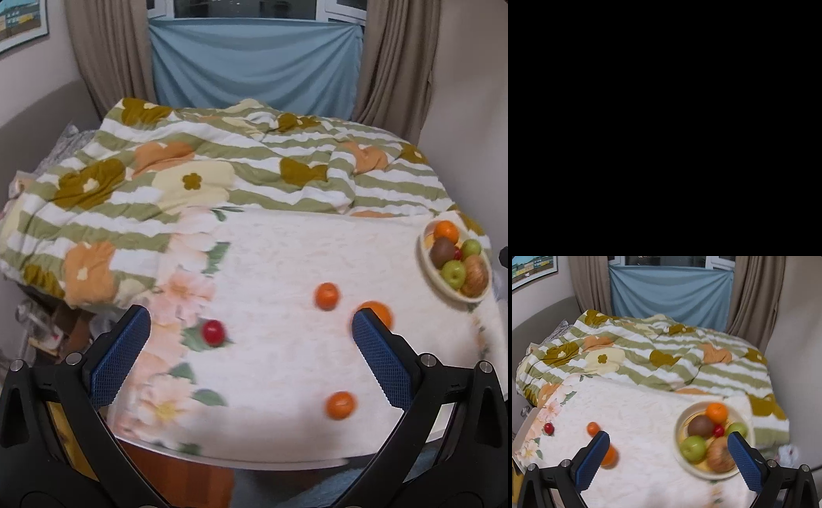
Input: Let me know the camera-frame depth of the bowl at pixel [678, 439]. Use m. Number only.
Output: 0.299
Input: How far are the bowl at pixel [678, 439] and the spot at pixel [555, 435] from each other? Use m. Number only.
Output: 0.351
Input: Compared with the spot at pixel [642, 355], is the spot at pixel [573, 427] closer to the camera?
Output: yes
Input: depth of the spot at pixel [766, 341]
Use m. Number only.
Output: 1.058
